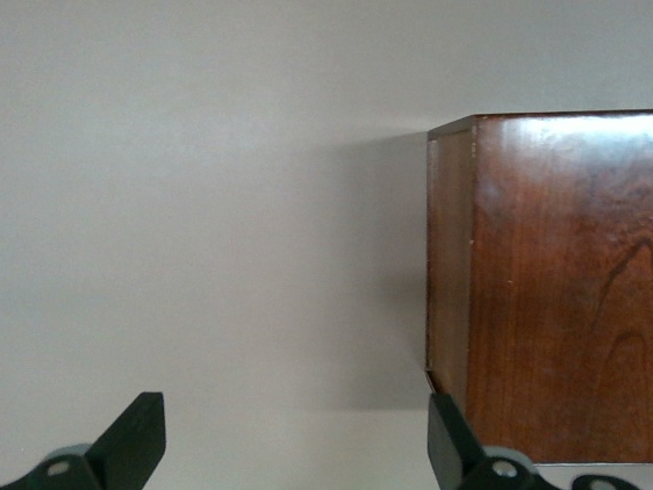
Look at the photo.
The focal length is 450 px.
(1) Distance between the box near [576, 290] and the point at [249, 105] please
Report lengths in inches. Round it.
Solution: ~18in
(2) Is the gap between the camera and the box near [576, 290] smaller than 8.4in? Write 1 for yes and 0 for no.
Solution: 0
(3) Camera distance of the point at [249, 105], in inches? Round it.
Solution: Close to 24in.
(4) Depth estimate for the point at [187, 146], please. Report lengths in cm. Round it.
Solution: Somewhere near 61cm.
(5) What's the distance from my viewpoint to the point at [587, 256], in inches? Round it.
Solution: About 16in.
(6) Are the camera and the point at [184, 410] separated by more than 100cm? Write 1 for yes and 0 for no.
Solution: 0
